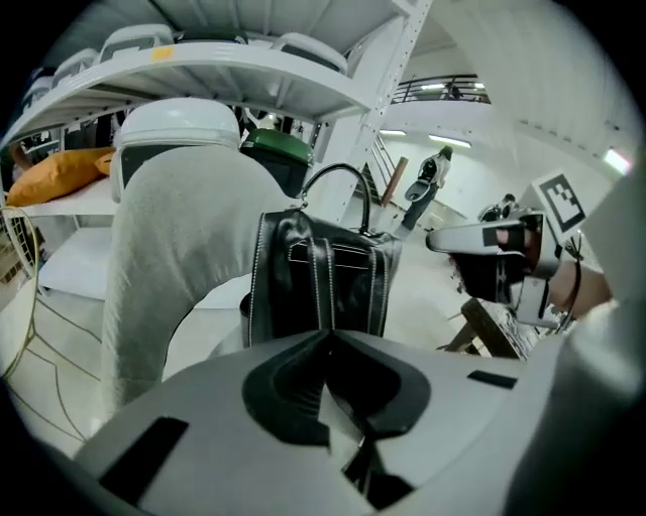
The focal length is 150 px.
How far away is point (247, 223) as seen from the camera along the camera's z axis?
0.988ft

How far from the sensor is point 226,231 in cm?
27.1

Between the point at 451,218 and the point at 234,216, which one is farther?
the point at 451,218

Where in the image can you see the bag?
(317, 286)

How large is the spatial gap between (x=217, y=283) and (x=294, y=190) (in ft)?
1.582

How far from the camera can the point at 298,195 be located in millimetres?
633

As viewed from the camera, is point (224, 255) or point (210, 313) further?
point (210, 313)

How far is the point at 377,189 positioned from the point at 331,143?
3.747 m

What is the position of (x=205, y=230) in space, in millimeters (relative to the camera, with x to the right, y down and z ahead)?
(-215, -48, 233)

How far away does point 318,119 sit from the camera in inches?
27.02

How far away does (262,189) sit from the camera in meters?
0.292

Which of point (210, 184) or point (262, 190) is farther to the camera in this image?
point (262, 190)

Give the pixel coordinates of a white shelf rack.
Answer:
[252,72]

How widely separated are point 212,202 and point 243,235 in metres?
0.097

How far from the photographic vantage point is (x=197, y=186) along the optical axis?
0.196m

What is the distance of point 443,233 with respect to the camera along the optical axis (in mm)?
156

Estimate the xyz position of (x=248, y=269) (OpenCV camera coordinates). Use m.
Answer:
(-0.188, 0.032, 0.356)

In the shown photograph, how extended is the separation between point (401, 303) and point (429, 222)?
2846 mm

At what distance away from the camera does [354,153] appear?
406 millimetres
